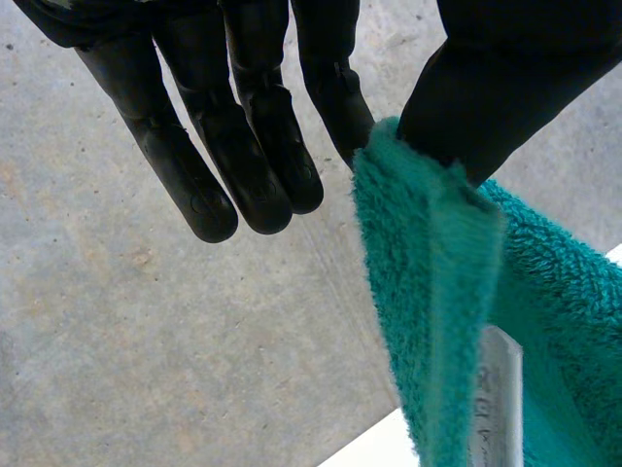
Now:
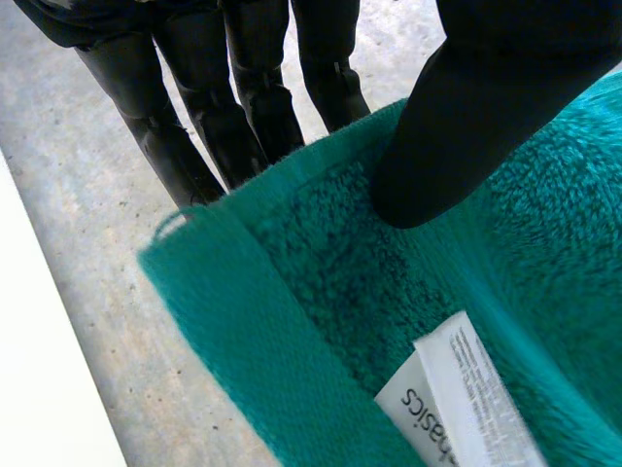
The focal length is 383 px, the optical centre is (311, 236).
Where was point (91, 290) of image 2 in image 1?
out of view
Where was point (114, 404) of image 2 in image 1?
out of view
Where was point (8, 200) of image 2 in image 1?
out of view
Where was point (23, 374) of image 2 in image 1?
out of view
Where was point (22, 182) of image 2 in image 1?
out of view
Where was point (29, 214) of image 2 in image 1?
out of view
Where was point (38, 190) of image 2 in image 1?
out of view
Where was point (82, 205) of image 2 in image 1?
out of view
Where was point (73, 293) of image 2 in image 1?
out of view
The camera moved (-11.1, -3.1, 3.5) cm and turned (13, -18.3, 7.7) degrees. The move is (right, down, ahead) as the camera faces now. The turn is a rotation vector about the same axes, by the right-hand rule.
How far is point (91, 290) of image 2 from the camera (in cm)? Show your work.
Same point in image 1: out of view, so can't triangulate
Depth ≈ 58.9 cm
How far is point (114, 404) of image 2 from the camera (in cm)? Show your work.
Same point in image 1: out of view, so can't triangulate
Depth ≈ 54.2 cm
